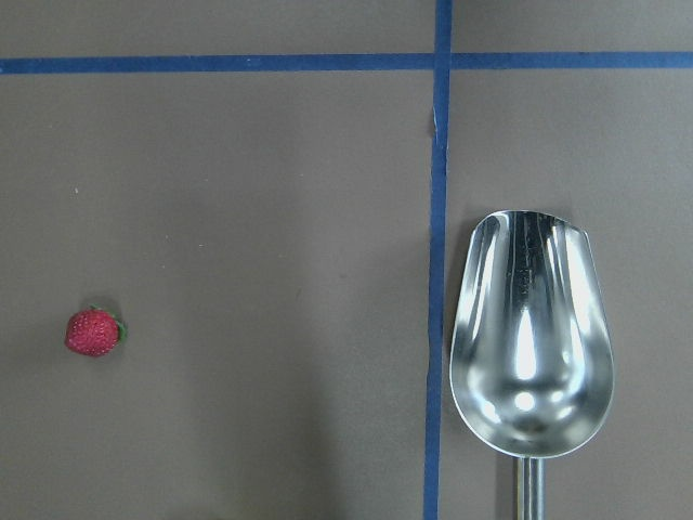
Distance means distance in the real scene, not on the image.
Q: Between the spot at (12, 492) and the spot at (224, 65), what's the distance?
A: 34.0 cm.
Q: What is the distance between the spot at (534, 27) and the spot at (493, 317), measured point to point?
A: 18.4 cm.
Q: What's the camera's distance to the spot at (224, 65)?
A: 32.1 cm.
